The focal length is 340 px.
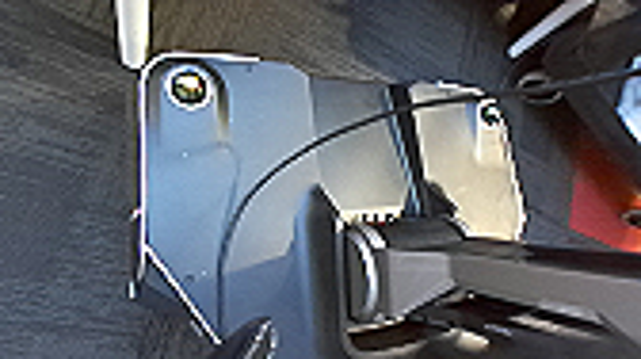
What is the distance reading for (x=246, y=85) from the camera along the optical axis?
0.47 metres

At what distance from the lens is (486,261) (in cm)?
28.5

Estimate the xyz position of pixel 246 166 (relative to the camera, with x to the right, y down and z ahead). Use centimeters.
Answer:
(-9.1, -3.0, 44.4)

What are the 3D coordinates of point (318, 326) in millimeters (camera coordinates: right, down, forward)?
(3, 174, 432)

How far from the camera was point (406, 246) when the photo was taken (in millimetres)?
392

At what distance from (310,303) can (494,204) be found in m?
0.40

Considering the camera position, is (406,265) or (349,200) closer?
(406,265)

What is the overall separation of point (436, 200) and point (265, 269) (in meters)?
0.30

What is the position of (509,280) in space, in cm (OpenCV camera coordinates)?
(15.4, 7.3, 27.1)

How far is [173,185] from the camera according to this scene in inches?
15.87

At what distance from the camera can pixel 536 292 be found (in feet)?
0.83

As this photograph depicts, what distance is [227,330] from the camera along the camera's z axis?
0.40 metres

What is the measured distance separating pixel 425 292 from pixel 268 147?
0.27 m

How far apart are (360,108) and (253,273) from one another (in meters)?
0.34

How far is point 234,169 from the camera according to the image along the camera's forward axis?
1.433ft

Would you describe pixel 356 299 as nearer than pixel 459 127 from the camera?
Yes

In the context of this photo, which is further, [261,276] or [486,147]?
[486,147]

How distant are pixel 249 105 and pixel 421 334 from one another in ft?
1.33

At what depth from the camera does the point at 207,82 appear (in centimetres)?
43.4

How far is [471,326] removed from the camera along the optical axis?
1.009 ft

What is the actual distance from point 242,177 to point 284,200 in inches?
2.46
